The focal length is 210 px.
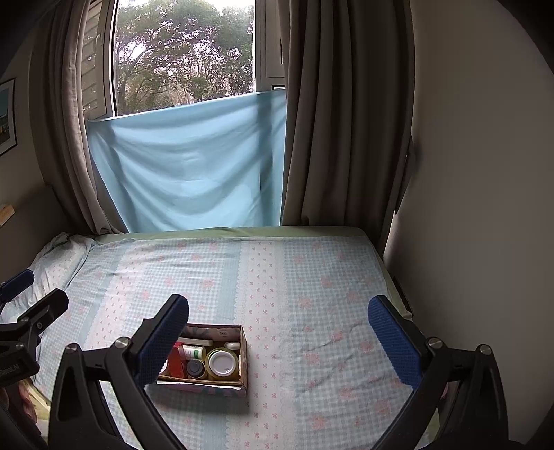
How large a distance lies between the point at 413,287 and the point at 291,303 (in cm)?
57.3

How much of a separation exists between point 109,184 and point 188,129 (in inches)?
26.02

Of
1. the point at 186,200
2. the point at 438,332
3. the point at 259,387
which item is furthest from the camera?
the point at 186,200

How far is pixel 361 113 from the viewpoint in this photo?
67.7 cm

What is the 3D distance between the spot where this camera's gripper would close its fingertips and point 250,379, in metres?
0.500

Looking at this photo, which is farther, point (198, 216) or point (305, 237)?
point (198, 216)

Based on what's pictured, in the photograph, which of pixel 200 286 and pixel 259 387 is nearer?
pixel 259 387

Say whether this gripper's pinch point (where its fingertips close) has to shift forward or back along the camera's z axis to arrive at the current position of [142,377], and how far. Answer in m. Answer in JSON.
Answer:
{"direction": "back", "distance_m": 0.073}

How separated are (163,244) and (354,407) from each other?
97.0 cm

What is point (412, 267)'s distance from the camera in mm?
806

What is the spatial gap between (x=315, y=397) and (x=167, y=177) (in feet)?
3.934

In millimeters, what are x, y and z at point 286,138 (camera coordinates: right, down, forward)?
(29, -395, 802)

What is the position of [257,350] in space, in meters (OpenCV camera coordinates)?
(-0.062, 0.335, 0.545)

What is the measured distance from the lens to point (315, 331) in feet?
1.948

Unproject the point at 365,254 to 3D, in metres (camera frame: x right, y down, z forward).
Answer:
(0.373, 0.085, 0.855)

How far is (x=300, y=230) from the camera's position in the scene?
3.242ft

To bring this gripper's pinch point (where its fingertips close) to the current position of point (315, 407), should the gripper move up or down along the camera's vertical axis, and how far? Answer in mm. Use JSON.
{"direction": "down", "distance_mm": 405}

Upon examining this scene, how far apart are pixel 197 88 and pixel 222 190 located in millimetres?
578

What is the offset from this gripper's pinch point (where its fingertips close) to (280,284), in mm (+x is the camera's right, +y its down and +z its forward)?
(3, 139, 615)

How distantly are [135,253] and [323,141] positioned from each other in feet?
3.196

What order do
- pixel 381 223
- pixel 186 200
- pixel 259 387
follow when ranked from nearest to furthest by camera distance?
pixel 259 387, pixel 381 223, pixel 186 200

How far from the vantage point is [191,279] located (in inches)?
29.44

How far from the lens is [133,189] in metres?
1.044

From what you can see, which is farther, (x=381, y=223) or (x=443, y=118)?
(x=381, y=223)

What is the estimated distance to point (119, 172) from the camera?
96.9 centimetres

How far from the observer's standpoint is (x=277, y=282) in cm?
75.1

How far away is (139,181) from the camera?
101.5 centimetres
